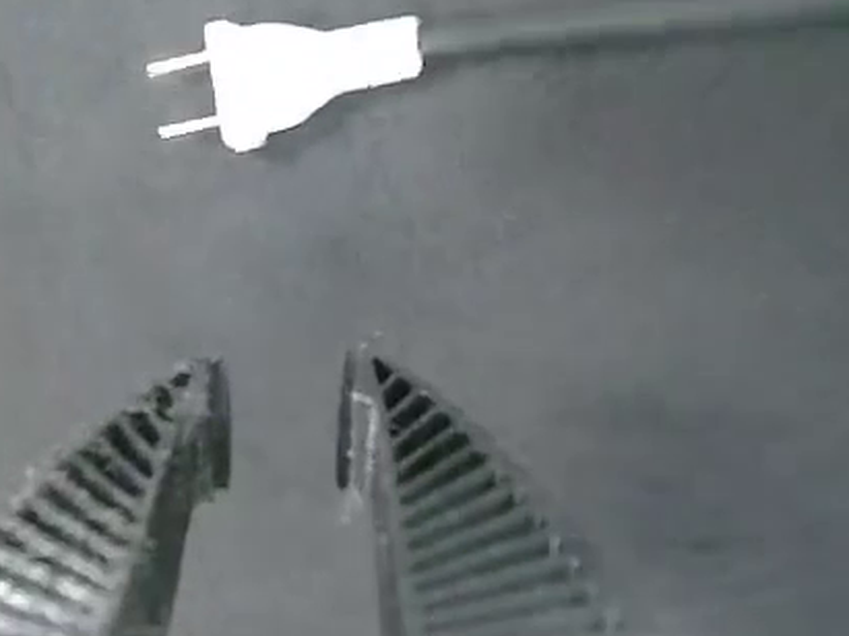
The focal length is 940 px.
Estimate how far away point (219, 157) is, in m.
0.19
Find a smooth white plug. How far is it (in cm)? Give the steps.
Pixel: (275, 71)
Edges: (284, 24), (286, 129)
Apparent size = √((286 - 284)² + (129 - 24)²) = 105 px
Physical size ≈ 2.0 cm
Depth = focal length · physical size / apparent size = 940 · 2.0 / 105 = 17.9 cm
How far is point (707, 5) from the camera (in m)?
0.15
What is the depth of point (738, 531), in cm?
16.0
